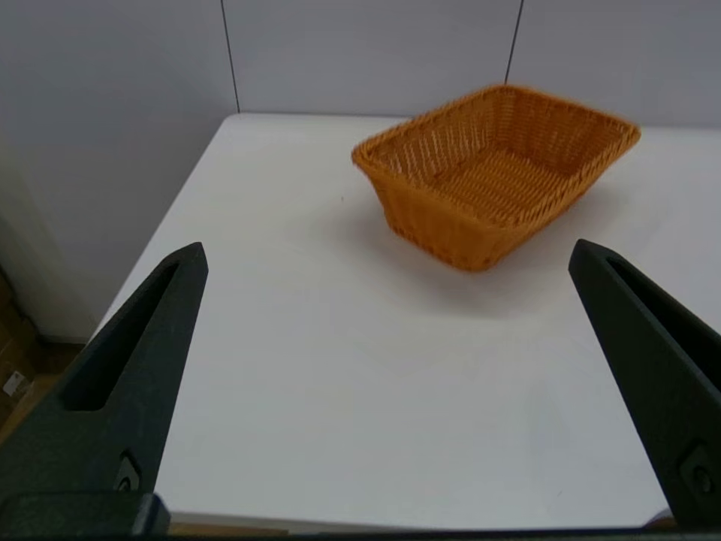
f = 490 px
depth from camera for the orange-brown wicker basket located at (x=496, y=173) ~61.9 centimetres
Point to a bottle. Not in view
